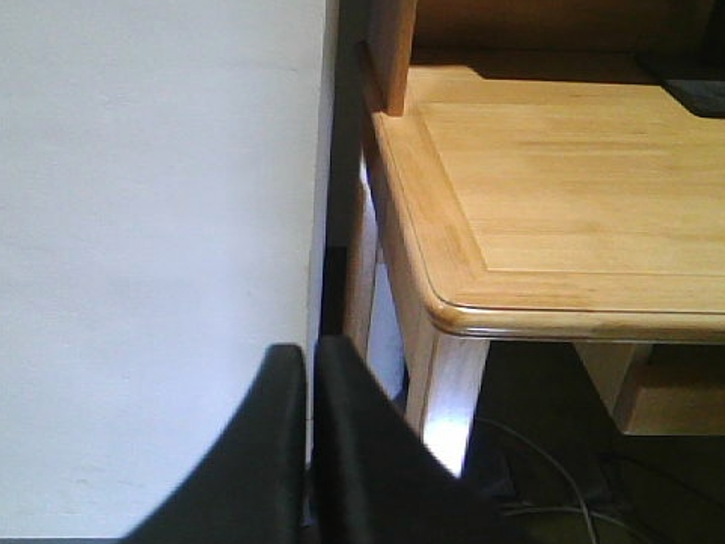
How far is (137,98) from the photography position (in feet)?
2.188

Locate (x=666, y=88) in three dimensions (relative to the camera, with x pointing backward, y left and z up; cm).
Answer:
(-81.8, -32.5, 19.8)

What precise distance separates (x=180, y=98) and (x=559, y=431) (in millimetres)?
901

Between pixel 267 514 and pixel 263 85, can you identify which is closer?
pixel 267 514

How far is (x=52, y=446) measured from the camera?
0.907 m

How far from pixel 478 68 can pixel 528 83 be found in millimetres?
61

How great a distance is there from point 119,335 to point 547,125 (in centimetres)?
50.3

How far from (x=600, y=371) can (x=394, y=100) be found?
0.312 meters

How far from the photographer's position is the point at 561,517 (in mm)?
1171

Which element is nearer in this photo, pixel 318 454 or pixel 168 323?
pixel 318 454

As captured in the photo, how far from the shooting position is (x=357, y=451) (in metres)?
0.087

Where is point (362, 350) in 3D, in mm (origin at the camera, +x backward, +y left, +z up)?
(-917, 0, -94)

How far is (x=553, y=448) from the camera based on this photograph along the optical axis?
4.143ft

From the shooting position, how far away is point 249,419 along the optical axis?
0.309ft

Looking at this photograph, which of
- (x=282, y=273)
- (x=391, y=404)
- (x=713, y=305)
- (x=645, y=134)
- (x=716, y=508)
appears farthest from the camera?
(x=716, y=508)

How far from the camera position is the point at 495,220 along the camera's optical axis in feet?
1.859

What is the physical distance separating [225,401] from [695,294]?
1.853 ft

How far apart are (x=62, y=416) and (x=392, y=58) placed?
56.7 cm

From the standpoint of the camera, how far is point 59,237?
74.5 centimetres

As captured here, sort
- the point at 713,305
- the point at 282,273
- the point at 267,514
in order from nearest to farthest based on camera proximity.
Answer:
the point at 267,514 → the point at 713,305 → the point at 282,273

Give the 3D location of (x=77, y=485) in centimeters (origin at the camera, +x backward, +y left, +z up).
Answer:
(-94.9, 35.9, -26.9)

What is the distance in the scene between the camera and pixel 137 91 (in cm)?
66.3

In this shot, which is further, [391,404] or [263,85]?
[263,85]
